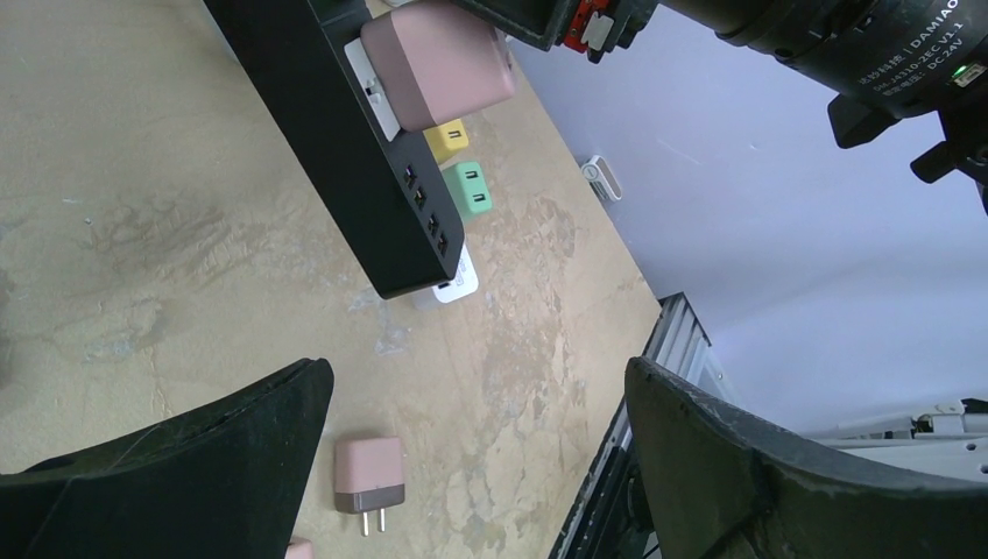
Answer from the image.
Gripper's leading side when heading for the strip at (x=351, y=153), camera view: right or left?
Left.
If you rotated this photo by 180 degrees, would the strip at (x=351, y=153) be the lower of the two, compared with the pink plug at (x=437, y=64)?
No.
